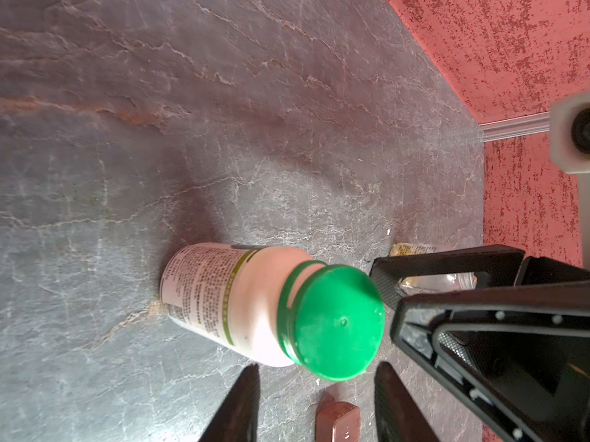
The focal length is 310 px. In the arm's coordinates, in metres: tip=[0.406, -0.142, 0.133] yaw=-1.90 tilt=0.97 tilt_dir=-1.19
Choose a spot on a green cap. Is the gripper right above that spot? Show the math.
Green cap: pixel (333, 322)
Going straight down, the gripper lands at: (224, 346)
Error right in the picture ≈ 0.015 m
Error up in the picture ≈ 0.014 m
Picture right, in the arm's axes = (cos(yaw), sin(yaw)) = (cos(-1.90), sin(-1.90)) = (-0.323, -0.946)
Picture up, in the arm's axes = (-sin(yaw), cos(yaw)) = (0.946, -0.323)
Move = error right × picture right + error up × picture up = 0.015 × (-0.323, -0.946) + 0.014 × (0.946, -0.323) = (0.008, -0.019) m
Target = tip + move = (0.406, -0.142) + (0.008, -0.019) = (0.414, -0.161) m
Length of the move = √(0.008² + (-0.019)²) = 0.021 m
Lined up (within 0.02 m)? 0.021 ≥ 0.02, so no
